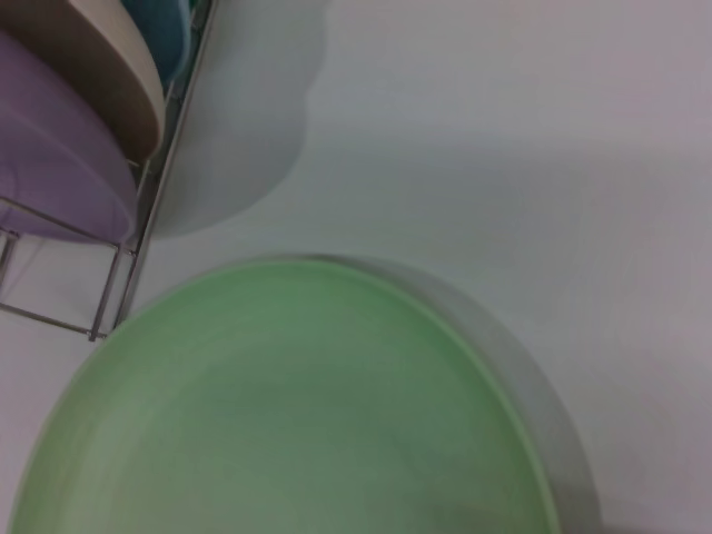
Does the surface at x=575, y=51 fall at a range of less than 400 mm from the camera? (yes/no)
yes
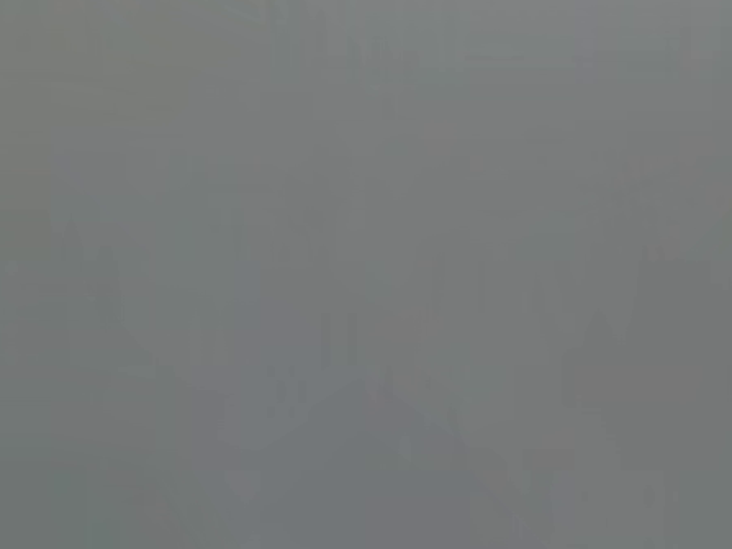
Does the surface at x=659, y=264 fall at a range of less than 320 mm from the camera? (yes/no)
no
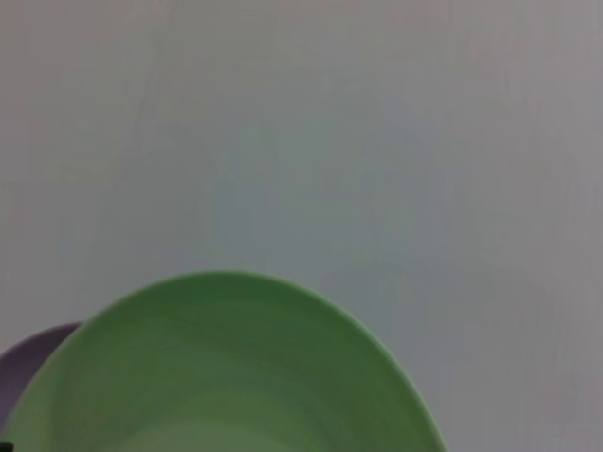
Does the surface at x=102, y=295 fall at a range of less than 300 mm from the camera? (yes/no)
no
